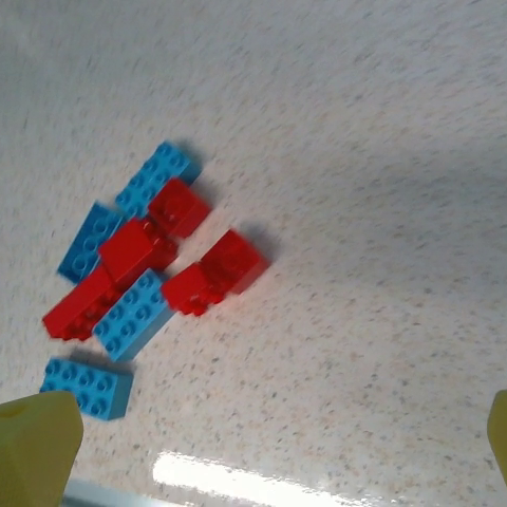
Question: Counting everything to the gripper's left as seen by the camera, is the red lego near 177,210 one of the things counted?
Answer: Yes

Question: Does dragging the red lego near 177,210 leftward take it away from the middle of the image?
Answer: Yes

